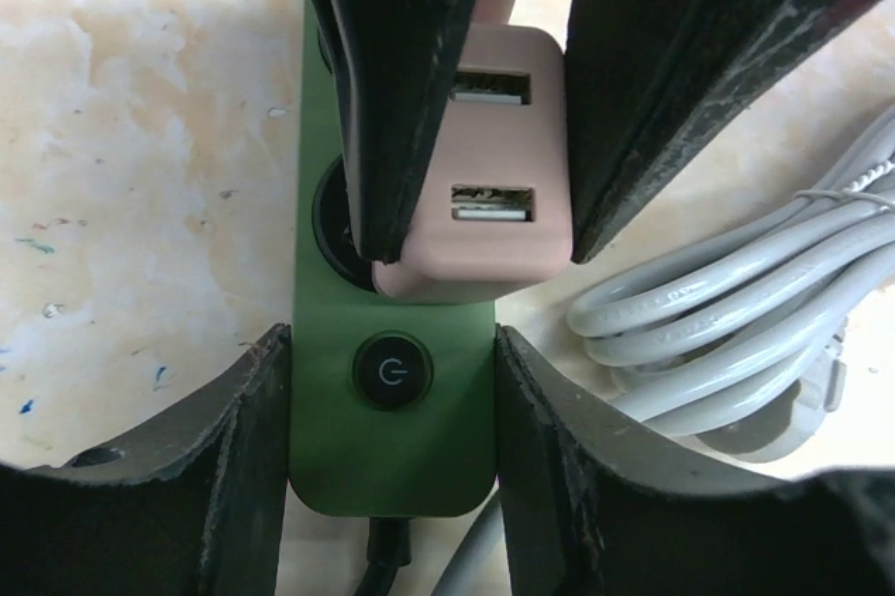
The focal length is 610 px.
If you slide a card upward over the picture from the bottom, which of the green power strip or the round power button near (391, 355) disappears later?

the round power button

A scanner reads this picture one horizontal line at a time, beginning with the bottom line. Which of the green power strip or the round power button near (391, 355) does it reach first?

the green power strip

